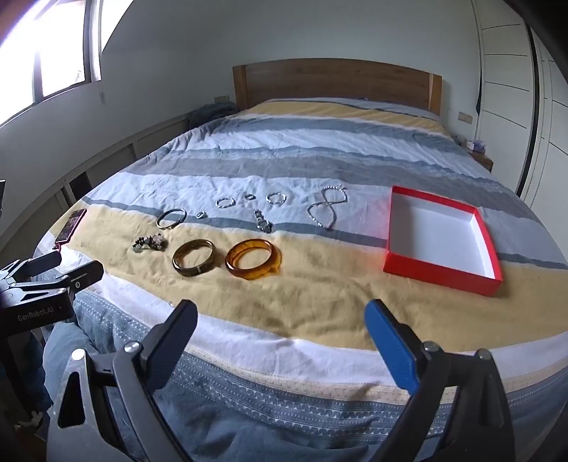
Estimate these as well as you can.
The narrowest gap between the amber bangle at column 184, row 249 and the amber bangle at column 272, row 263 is 0.02 m.
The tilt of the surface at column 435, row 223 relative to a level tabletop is 4°.
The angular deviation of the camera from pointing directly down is 52°.
